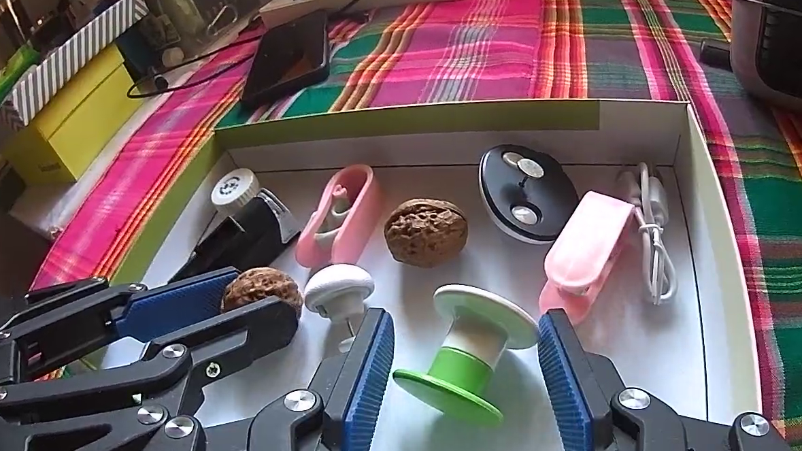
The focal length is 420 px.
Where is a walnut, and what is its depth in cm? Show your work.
Location: (425, 230)
Opposite edges: (383, 233), (468, 233)
Apparent size = 468 - 383 = 85 px
Physical size ≈ 3.1 cm
Distance from the camera = focal length · physical size / apparent size = 420 · 3.1 / 85 = 15.3 cm
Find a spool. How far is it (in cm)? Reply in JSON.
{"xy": [464, 356], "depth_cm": 10.8}
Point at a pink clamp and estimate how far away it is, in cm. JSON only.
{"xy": [583, 260], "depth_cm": 12.2}
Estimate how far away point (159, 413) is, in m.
0.067
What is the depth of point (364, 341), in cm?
10.0
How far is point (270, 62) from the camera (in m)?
0.316
